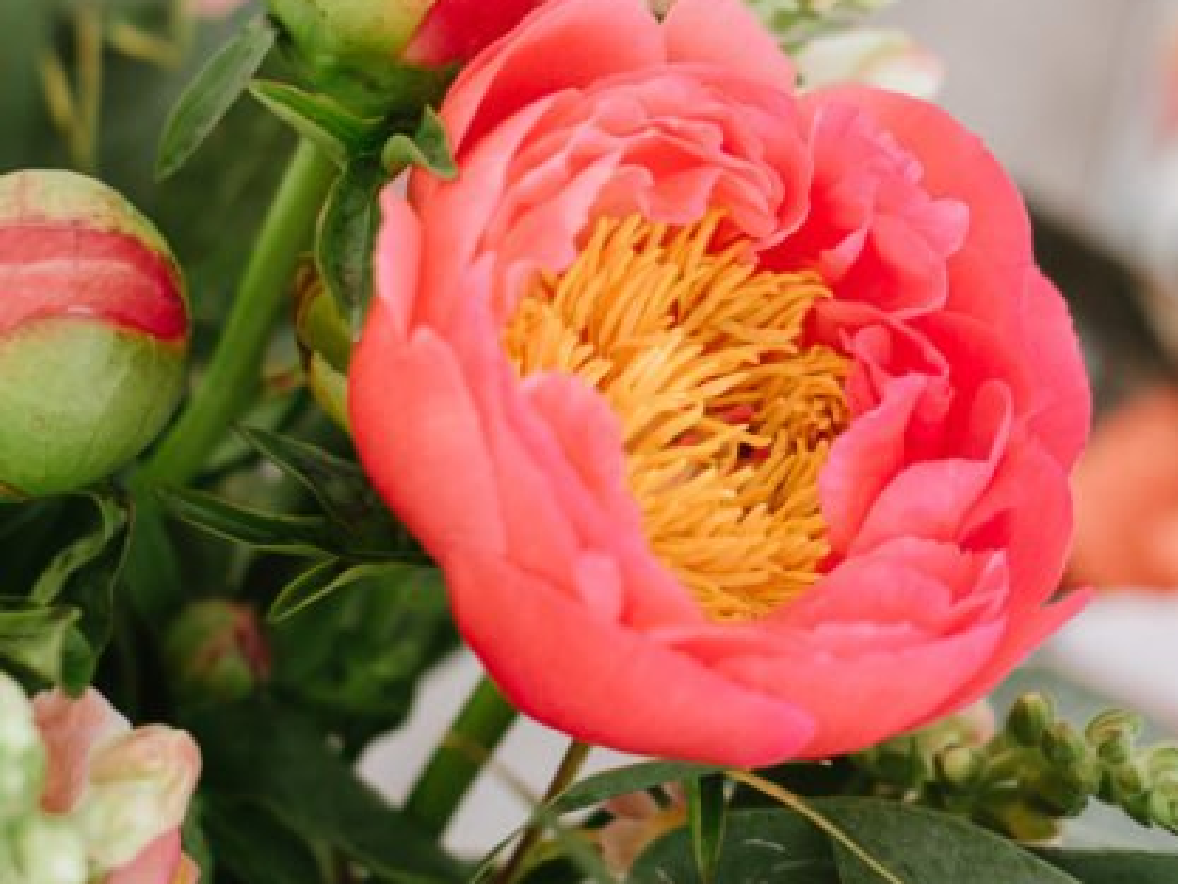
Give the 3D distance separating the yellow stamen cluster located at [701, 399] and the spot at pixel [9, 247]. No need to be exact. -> 9 cm
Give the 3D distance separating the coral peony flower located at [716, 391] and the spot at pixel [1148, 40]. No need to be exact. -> 96 cm
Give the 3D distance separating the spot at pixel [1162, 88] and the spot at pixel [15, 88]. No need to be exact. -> 81 cm
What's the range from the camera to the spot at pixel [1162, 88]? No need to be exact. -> 140 cm
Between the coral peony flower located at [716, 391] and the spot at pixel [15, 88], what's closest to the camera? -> the coral peony flower located at [716, 391]
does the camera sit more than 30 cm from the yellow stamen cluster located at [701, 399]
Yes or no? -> yes
